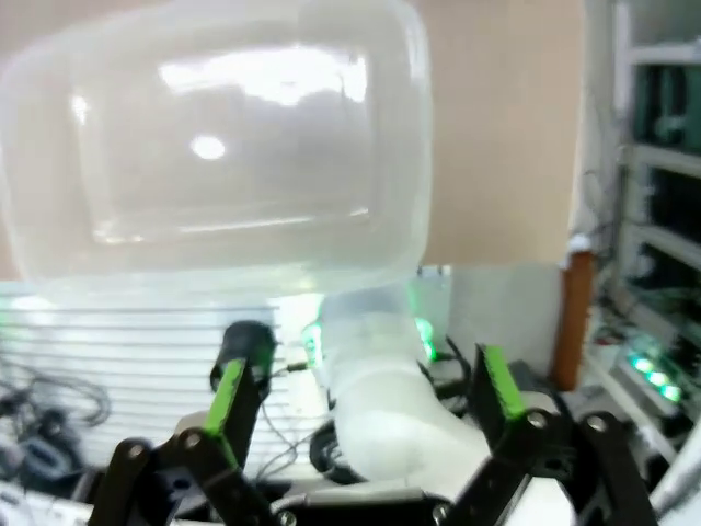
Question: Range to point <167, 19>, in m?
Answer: The camera is 0.273 meters from point <167, 19>.

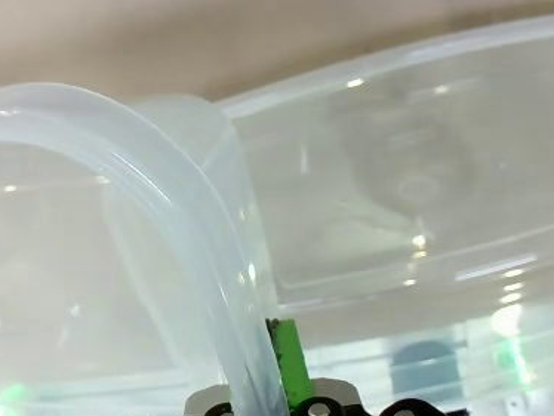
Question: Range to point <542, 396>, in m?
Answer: The camera is 0.423 meters from point <542, 396>.

